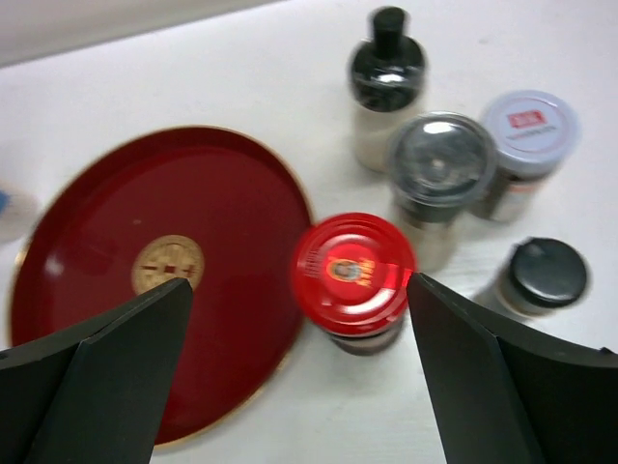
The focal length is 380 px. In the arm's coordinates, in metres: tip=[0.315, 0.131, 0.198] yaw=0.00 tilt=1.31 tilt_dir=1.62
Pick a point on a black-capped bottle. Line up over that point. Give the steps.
Black-capped bottle: pixel (389, 63)
Going straight down, the gripper lands at: (318, 312)
Gap right in the picture: about 0.052 m
Gap up in the picture: about 0.175 m
Picture right, in the arm's axes = (cos(yaw), sin(yaw)) = (cos(0.00), sin(0.00)) = (1.000, 0.000)
Picture up, in the arm's axes = (-sin(yaw), cos(yaw)) = (0.000, 1.000)
Move = gap right * picture right + gap up * picture up = 0.052 * (1.000, 0.000) + 0.175 * (0.000, 1.000) = (0.052, 0.175) m
Target = tip + move = (0.315, 0.131) + (0.052, 0.175) = (0.367, 0.306) m
Length of the move = sqrt(0.052^2 + 0.175^2) = 0.183 m
Lined up before moving (within 0.02 m)? 0.183 >= 0.02, so no
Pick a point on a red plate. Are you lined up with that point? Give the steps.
Red plate: pixel (196, 203)
Going straight down, the gripper lands at: (318, 312)
Gap right in the picture: about -0.145 m
Gap up in the picture: about 0.148 m
Picture right, in the arm's axes = (cos(yaw), sin(yaw)) = (cos(0.00), sin(0.00)) = (1.000, 0.000)
Picture up, in the arm's axes = (-sin(yaw), cos(yaw)) = (0.000, 1.000)
Move = gap right * picture right + gap up * picture up = -0.145 * (1.000, 0.000) + 0.148 * (0.000, 1.000) = (-0.145, 0.148) m
Target = tip + move = (0.315, 0.131) + (-0.145, 0.148) = (0.170, 0.279) m
Length of the move = sqrt((-0.145)^2 + 0.148^2) = 0.207 m
Lined up (within 0.02 m)? 0.207 >= 0.02, so no
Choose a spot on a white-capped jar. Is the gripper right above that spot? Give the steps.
White-capped jar: pixel (533, 126)
Going straight down, the gripper lands at: (318, 312)
Gap right in the picture: about 0.142 m
Gap up in the picture: about 0.125 m
Picture right, in the arm's axes = (cos(yaw), sin(yaw)) = (cos(0.00), sin(0.00)) = (1.000, 0.000)
Picture up, in the arm's axes = (-sin(yaw), cos(yaw)) = (0.000, 1.000)
Move = gap right * picture right + gap up * picture up = 0.142 * (1.000, 0.000) + 0.125 * (0.000, 1.000) = (0.142, 0.125) m
Target = tip + move = (0.315, 0.131) + (0.142, 0.125) = (0.457, 0.256) m
Length of the move = sqrt(0.142^2 + 0.125^2) = 0.189 m
Lined up (within 0.02 m)? 0.189 >= 0.02, so no
